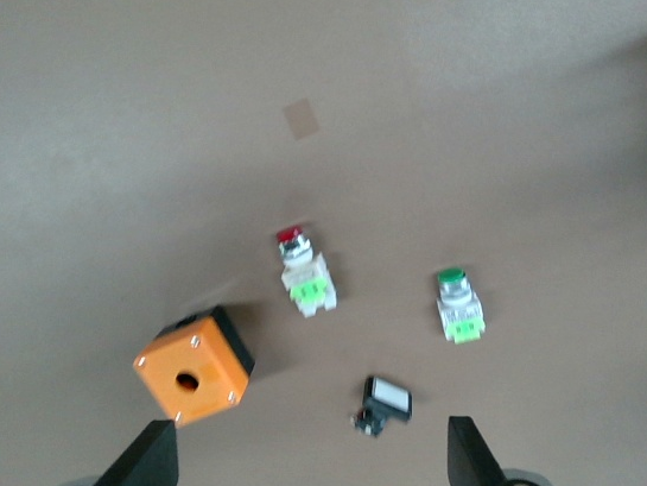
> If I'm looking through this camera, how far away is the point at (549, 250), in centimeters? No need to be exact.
Approx. 42 cm.
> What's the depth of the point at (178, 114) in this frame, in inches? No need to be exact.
Approx. 16 in.
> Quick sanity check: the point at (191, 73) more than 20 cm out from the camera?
Yes.
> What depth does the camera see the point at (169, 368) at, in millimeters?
Approx. 411 mm.
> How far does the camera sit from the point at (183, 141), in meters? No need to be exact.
Approx. 0.41 m.
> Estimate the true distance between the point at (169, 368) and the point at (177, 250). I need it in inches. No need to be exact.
Approx. 4 in.
